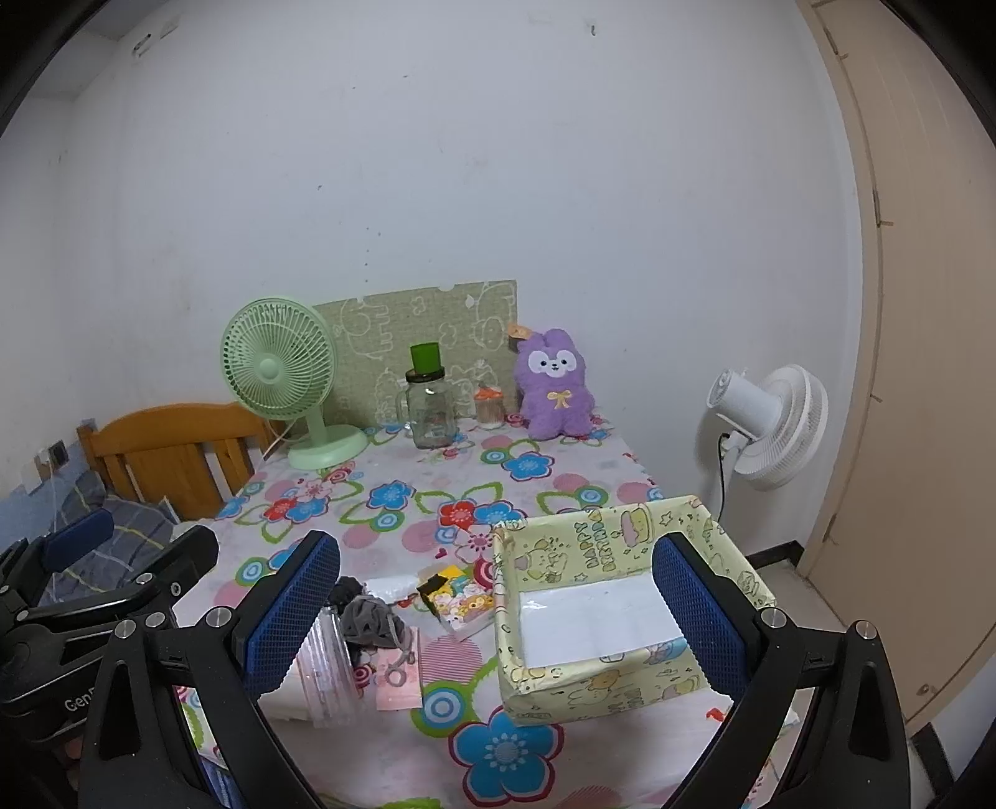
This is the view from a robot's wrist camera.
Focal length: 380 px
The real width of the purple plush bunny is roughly 4.6 inches.
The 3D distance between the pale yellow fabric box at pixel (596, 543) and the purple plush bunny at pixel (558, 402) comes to 14.7 inches.
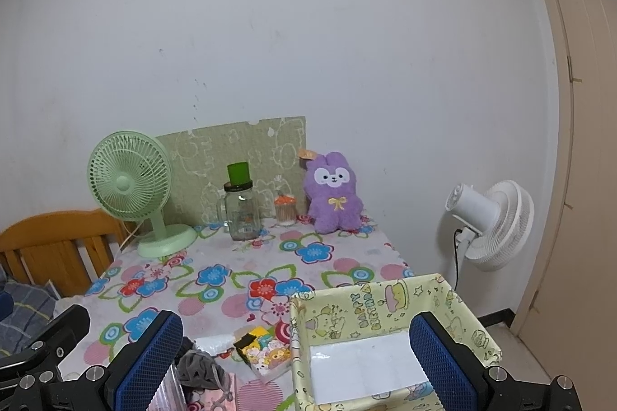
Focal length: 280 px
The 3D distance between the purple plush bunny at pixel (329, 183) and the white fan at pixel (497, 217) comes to 19.5 inches.
